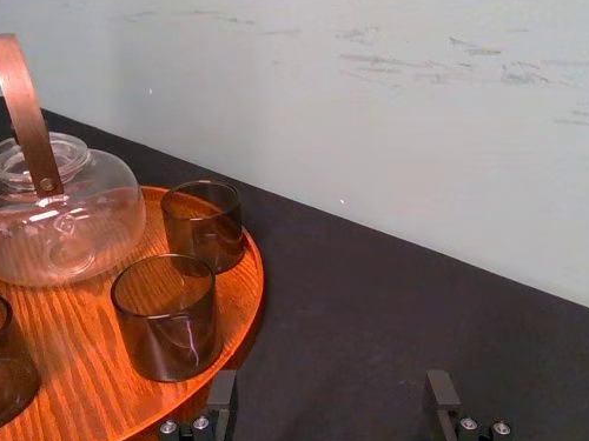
how far point (132, 115) from point (454, 213)
1) 40.1 inches 2) 18.3 inches

2

Distance from point (225, 421) to point (468, 236)?
1) 13.0 inches 2) 4.9 inches 3) 8.0 inches 4) 21.1 inches

1

From this vantage point, how far off is point (225, 421)?
1) 6.1 inches 2) 11.2 inches 3) 3.3 inches

1

Distance between point (78, 28) and point (351, 128) please
1) 32.0 inches 2) 17.4 inches

2

Along the viewing direction, how far away is point (454, 213)?
1) 8.6 inches 2) 16.6 inches 3) 4.4 inches

2

what depth is point (78, 28) at
1) 25.9 inches 2) 36.4 inches 3) 13.1 inches 4) 18.4 inches

1

Which of the two, point (351, 128) or point (132, 115), is further from the camera?
1) point (351, 128) 2) point (132, 115)

2

depth of point (468, 236)
1) 6.6 inches 2) 4.1 inches 3) 16.6 inches 4) 10.5 inches

3

